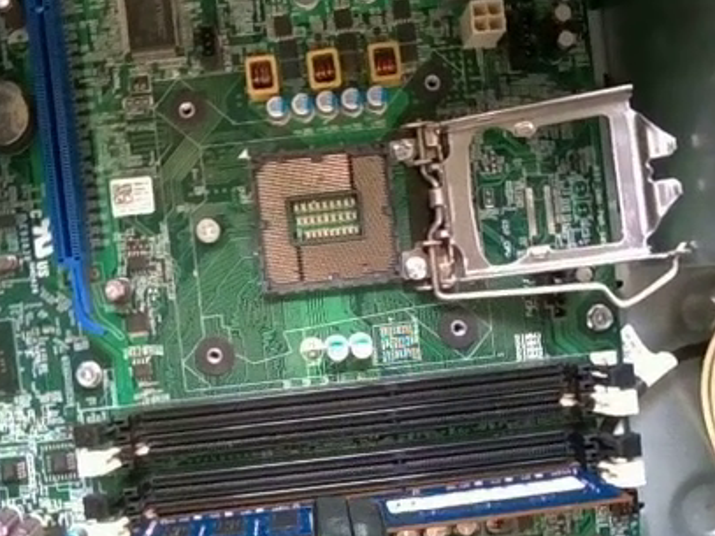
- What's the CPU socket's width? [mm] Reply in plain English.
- The real width of the CPU socket is roughly 39 mm.
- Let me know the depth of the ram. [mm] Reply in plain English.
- The distance between the camera and the ram comes out to 185 mm.
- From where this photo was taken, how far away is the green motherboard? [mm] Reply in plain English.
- The green motherboard appears at a camera distance of 213 mm.
